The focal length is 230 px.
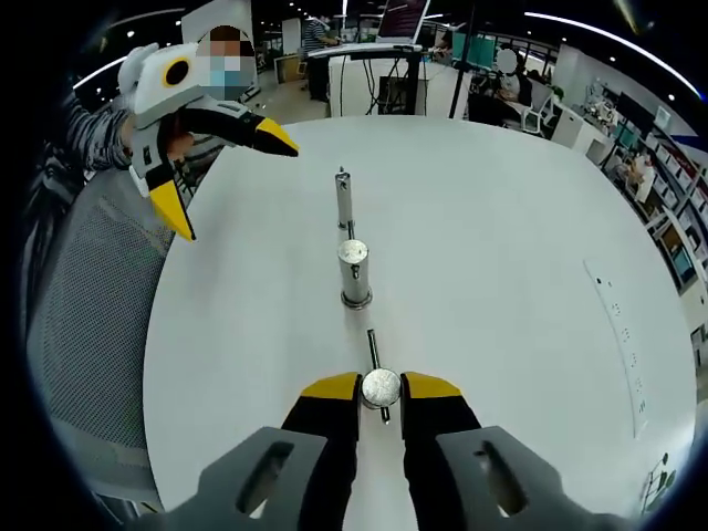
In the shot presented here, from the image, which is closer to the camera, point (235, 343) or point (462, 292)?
point (235, 343)

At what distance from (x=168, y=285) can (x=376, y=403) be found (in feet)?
0.87

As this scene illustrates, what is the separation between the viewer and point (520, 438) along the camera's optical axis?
129 millimetres

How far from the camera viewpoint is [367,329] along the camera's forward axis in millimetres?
188

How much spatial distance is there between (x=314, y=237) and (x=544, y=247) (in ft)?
0.94

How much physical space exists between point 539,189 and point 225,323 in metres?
0.50

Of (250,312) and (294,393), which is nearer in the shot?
(294,393)

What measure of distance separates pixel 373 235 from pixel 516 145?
47.3 cm

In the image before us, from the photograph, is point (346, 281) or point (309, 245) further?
point (309, 245)

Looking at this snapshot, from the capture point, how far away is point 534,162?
38.8cm

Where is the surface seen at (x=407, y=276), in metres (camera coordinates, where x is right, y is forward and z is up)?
(0.035, 0.217, -0.005)

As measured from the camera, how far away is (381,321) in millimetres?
192

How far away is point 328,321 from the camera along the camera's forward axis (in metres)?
0.19

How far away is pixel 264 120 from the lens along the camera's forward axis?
0.541 ft

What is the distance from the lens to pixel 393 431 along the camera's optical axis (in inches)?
5.59

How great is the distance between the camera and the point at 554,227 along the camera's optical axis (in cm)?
27.0

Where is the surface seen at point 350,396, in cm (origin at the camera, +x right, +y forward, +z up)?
(-0.8, 8.9, -5.3)

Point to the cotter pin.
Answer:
(373,346)
